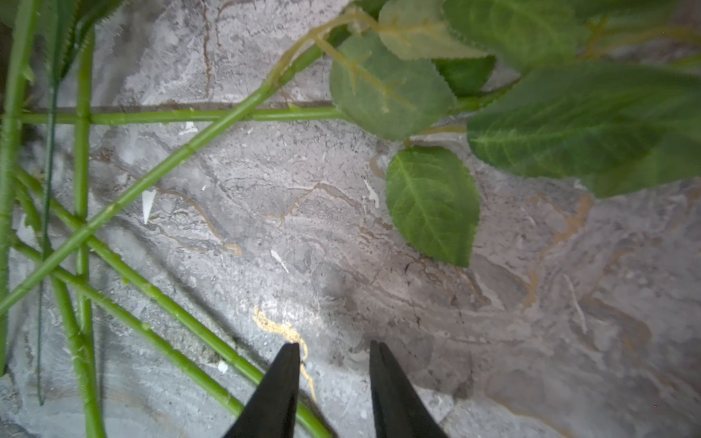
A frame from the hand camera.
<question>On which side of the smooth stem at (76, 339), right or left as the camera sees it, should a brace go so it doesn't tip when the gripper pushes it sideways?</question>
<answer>left</answer>
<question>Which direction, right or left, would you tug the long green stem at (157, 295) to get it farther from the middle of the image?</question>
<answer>left</answer>
